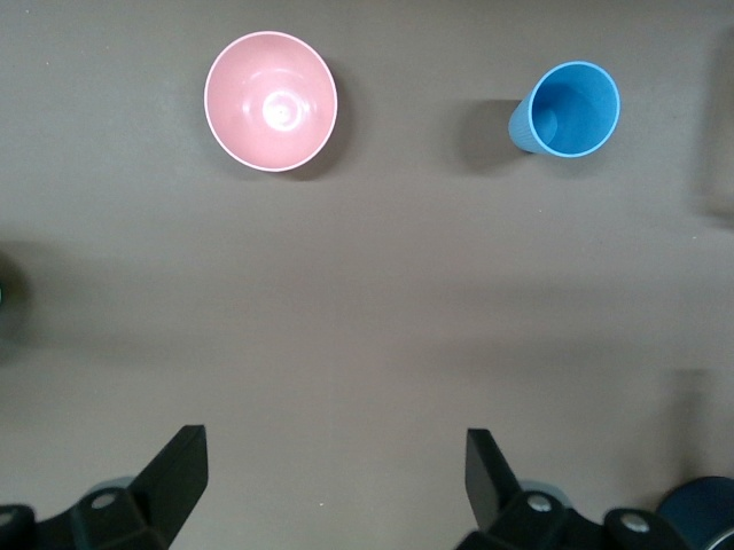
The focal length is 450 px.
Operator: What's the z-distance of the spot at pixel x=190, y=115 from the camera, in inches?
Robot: Close to 19.8 inches.
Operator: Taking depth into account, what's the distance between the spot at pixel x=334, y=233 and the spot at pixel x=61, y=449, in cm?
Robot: Looks like 46.8 centimetres.
